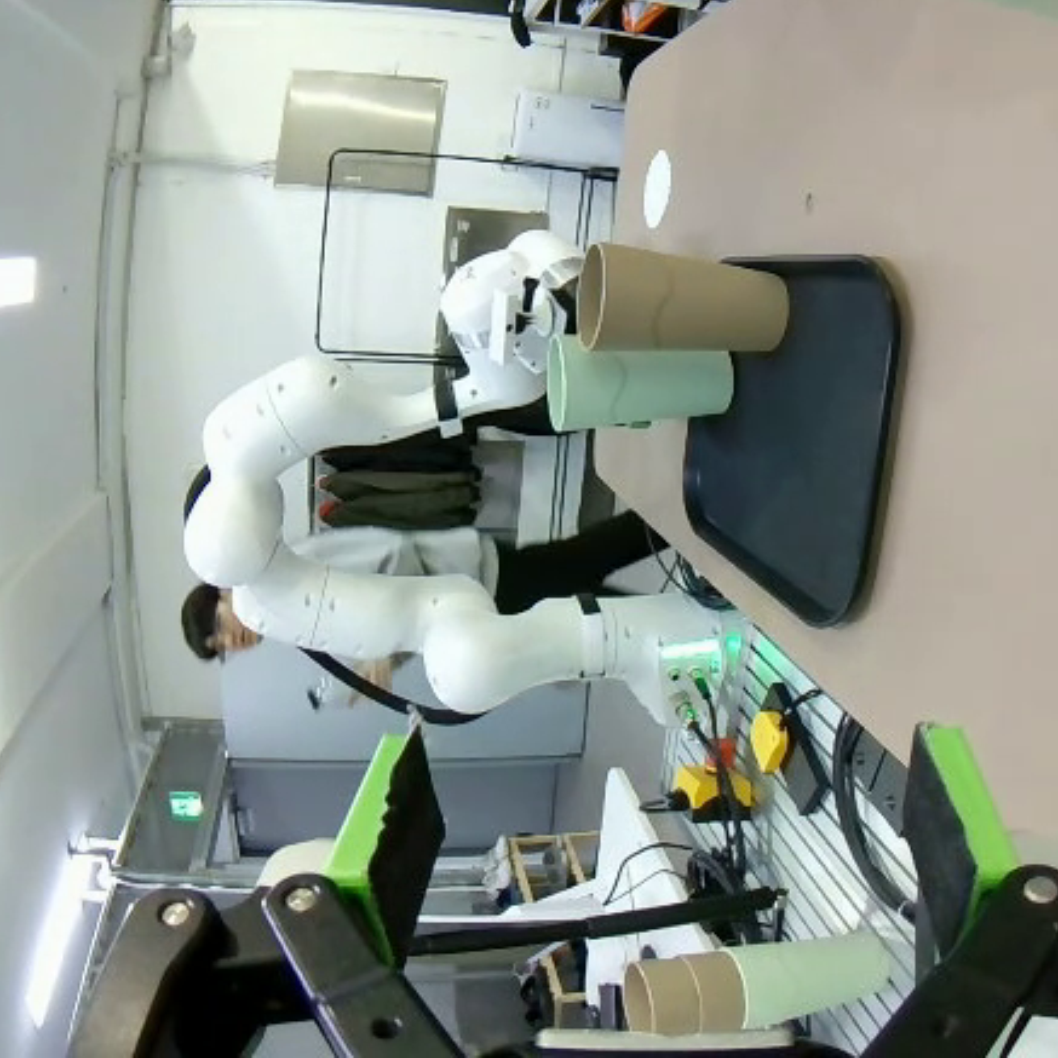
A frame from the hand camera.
**Considering only the image's vertical axis, to reach the brown cup seen at (x=640, y=296), which way does the tray seen at (x=780, y=470) need to move?**
up

**Is the brown cup seen at (x=640, y=296) less wide than 15 cm?**
yes

